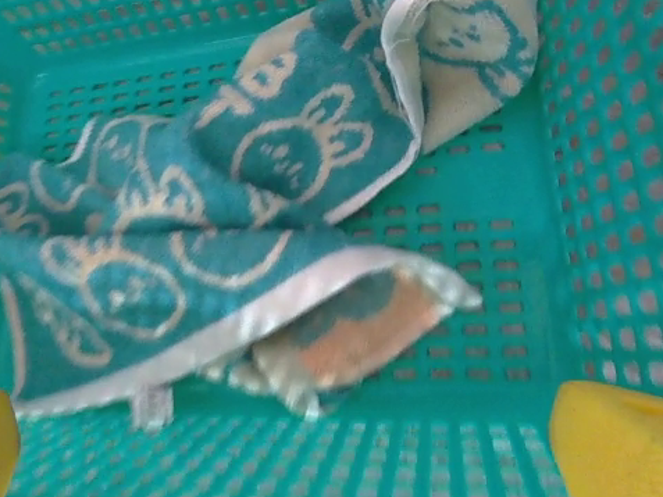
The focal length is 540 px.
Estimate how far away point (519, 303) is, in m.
0.23
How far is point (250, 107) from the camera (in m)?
0.21
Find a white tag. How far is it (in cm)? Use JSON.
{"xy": [152, 404], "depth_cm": 23.6}
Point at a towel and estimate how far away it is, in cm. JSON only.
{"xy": [152, 256], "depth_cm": 22.5}
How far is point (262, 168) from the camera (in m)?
0.23
